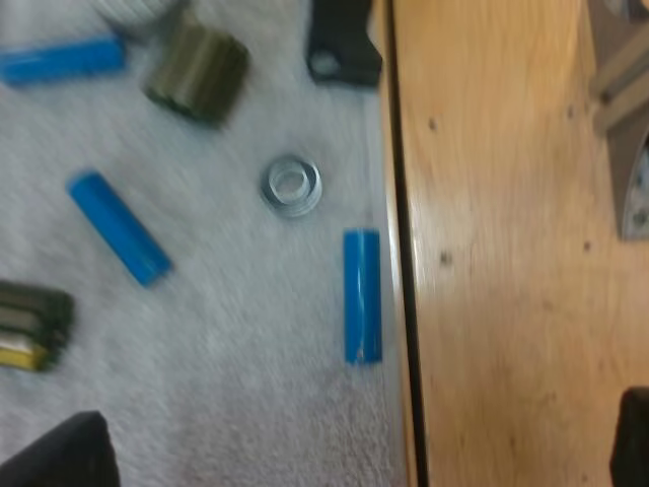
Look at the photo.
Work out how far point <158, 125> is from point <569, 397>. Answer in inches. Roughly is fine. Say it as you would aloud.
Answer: Nine inches.
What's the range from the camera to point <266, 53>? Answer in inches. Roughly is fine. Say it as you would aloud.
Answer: Twelve inches.
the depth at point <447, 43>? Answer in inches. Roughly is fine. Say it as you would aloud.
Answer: Twelve inches.
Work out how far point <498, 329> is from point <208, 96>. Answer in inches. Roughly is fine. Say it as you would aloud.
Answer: Seven inches.
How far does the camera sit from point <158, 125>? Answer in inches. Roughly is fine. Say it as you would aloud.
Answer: Twelve inches.
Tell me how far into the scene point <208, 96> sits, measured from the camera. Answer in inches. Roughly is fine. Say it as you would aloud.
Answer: Eleven inches.
